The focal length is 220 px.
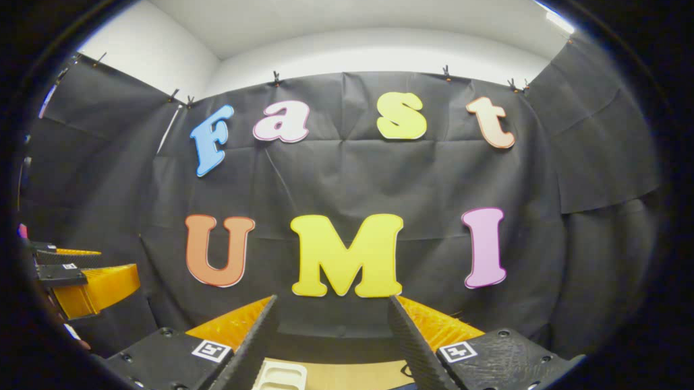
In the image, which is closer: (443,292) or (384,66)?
(443,292)

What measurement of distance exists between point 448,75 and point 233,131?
102.8 centimetres

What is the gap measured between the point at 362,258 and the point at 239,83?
1.548 m

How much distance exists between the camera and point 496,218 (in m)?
0.641

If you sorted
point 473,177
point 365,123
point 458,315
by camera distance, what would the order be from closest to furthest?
point 458,315, point 473,177, point 365,123

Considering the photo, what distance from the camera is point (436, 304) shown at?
0.578 metres

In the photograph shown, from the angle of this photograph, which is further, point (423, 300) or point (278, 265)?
point (278, 265)

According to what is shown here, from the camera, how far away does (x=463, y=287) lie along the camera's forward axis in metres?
0.586

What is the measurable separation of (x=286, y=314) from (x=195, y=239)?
0.465 metres

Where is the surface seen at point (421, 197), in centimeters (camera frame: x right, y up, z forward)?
(24.4, -0.2, 69.8)

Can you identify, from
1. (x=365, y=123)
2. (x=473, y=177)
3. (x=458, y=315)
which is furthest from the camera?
(x=365, y=123)

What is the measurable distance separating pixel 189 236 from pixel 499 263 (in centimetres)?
114.3

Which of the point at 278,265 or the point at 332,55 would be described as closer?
the point at 278,265

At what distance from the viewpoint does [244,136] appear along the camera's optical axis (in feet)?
2.783

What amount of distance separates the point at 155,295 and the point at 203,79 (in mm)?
1873

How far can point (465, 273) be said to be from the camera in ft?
1.969

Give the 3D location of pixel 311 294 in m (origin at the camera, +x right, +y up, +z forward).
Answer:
(-0.108, -0.356, 0.634)

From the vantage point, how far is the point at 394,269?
63.6cm

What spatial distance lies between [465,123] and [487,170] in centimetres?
22.9

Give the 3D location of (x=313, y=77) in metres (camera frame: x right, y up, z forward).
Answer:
(-0.143, 0.635, 0.909)

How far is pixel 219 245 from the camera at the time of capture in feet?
2.265

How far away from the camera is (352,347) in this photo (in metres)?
0.566

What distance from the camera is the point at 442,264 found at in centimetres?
61.9
